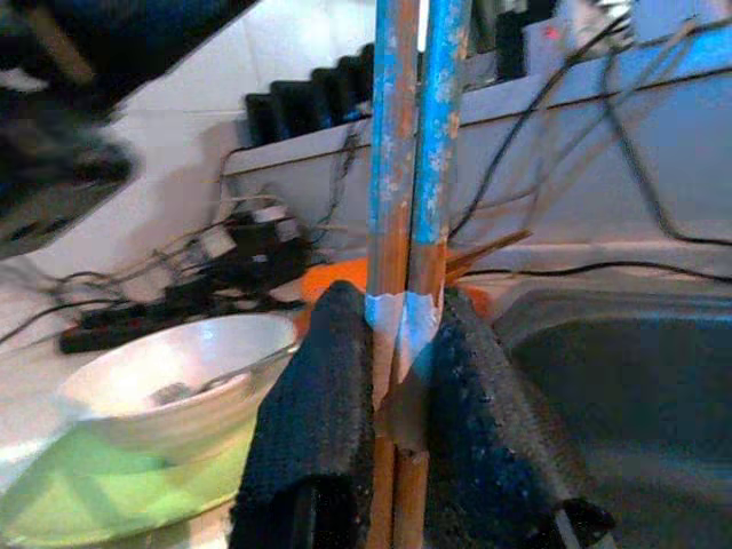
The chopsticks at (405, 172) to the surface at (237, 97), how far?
963 mm
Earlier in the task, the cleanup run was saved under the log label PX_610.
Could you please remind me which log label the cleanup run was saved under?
PX_610
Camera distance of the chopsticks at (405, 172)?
77 mm
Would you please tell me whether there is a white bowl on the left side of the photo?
Yes, there is a white bowl on the left side.
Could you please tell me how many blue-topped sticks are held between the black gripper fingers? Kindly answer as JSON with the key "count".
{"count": 2}
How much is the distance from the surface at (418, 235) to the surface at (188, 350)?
352 mm
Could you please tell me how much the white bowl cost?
Can't tell from the photo.
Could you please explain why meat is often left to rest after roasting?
Resting lets the juices settle back through the meat, so less runs out when it is sliced.
